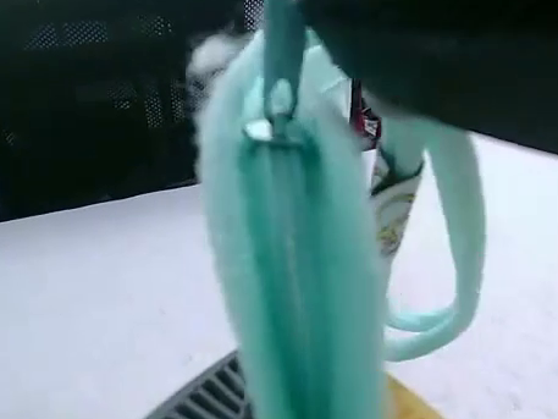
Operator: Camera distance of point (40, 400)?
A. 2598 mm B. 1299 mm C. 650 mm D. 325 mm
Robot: D
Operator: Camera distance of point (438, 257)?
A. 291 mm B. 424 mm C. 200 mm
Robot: B
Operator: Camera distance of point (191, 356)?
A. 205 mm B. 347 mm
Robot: B
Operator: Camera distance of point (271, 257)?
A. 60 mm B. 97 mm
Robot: B
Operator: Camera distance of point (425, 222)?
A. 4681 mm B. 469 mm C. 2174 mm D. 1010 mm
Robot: B
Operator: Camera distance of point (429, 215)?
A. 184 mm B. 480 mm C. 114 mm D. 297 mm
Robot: B
